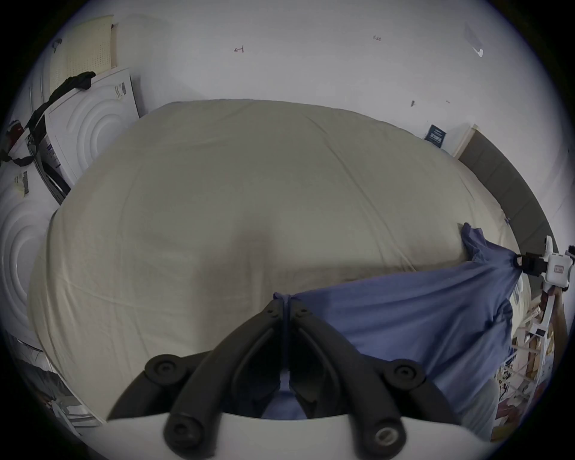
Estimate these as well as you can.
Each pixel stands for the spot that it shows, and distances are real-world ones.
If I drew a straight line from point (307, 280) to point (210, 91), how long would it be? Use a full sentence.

As the crow flies, point (307, 280) to point (210, 91) is 1.005m.

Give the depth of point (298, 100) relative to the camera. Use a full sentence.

From the viewpoint of this photo, point (298, 100) is 0.704m away.

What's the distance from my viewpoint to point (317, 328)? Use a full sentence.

The distance between the lens and point (317, 328) is 0.072m.

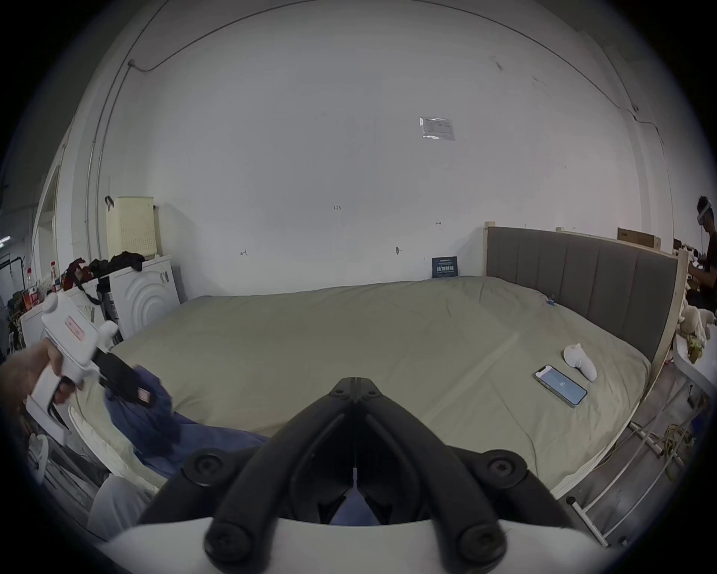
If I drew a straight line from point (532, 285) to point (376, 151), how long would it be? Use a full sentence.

As the crow flies, point (532, 285) to point (376, 151) is 1.097m.

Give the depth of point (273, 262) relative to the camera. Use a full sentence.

From the viewpoint of this photo, point (273, 262) is 1.249m away.

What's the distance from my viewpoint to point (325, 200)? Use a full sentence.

The distance between the lens and point (325, 200) is 1.162m.

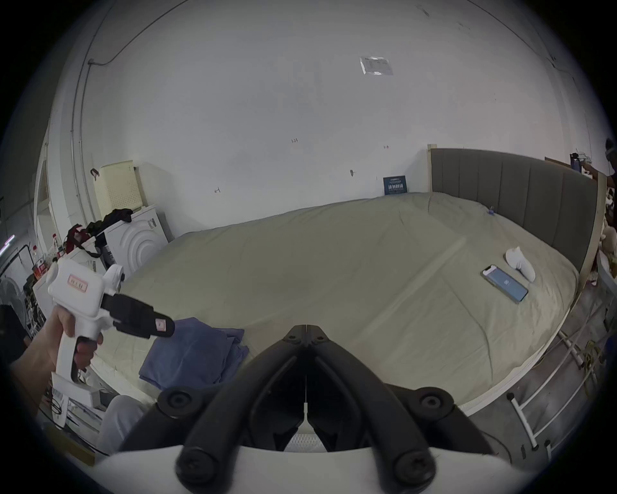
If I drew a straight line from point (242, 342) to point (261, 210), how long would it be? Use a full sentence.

As the crow flies, point (242, 342) to point (261, 210) is 1.071m.

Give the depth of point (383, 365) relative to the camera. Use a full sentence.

From the viewpoint of this photo, point (383, 365) is 0.234m away.

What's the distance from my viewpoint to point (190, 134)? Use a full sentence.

The distance between the lens and point (190, 134) is 1.009m.

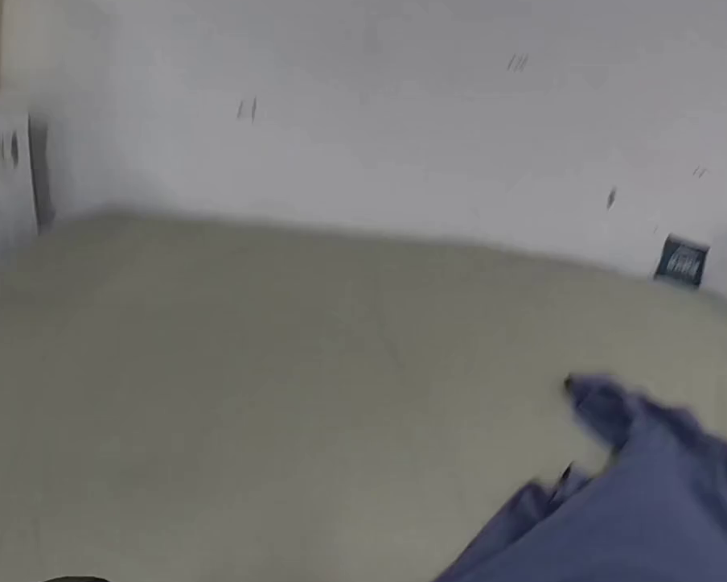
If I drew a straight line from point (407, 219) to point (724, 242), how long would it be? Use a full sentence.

As the crow flies, point (407, 219) to point (724, 242) is 1.005m.

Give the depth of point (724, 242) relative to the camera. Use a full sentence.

From the viewpoint of this photo, point (724, 242) is 1.139m away.

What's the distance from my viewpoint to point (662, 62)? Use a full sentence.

The distance between the lens and point (662, 62) is 0.970m.

